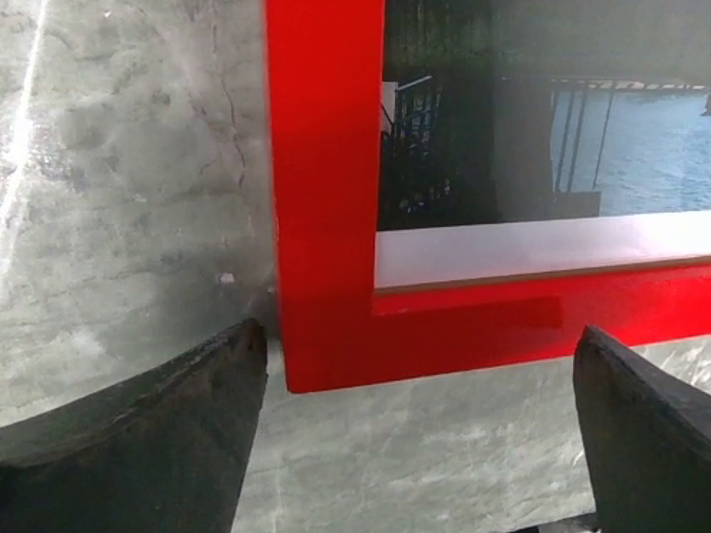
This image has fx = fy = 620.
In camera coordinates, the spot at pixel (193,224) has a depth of 5.5 in.
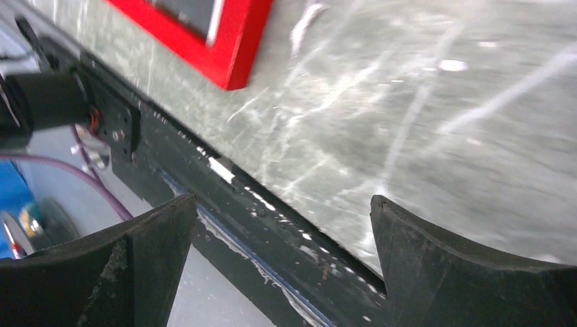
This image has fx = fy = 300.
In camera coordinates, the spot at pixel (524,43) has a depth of 4.8 in.
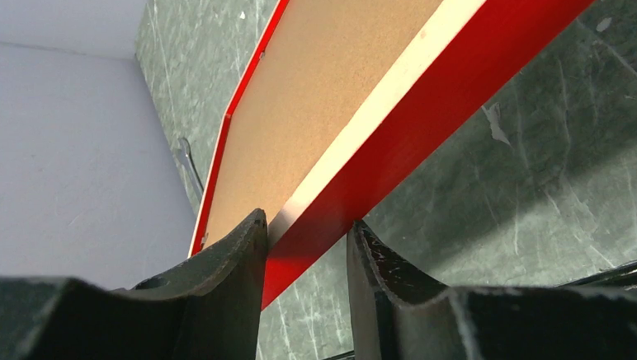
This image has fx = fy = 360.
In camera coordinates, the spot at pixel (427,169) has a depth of 12.1 in.
